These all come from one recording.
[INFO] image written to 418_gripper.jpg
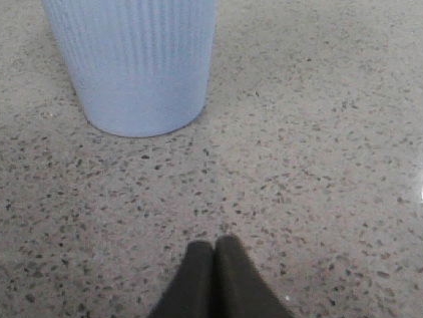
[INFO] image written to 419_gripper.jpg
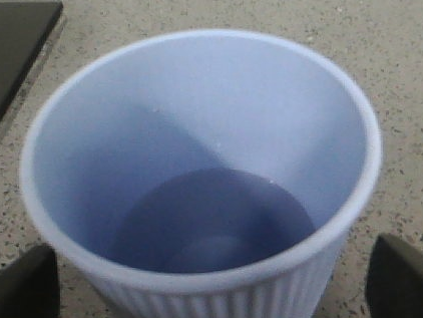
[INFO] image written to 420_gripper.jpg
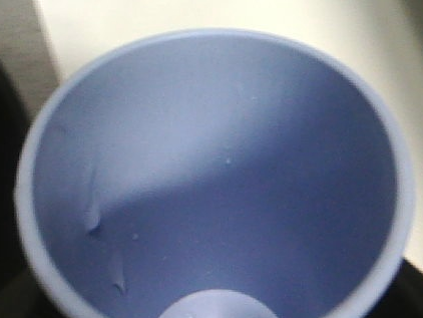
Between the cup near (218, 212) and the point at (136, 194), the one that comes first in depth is the point at (136, 194).
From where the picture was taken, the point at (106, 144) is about 138 mm away.
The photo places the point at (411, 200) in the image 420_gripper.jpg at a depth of 105 mm.
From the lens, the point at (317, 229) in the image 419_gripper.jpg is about 153 mm away.
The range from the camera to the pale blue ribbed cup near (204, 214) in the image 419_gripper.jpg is 182 mm.
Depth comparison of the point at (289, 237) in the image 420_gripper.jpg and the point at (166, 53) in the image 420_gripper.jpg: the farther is the point at (289, 237) in the image 420_gripper.jpg.
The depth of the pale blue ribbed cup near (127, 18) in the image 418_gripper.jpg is 167 mm.
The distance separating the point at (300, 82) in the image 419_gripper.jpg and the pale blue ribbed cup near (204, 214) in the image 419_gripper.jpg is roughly 68 mm.
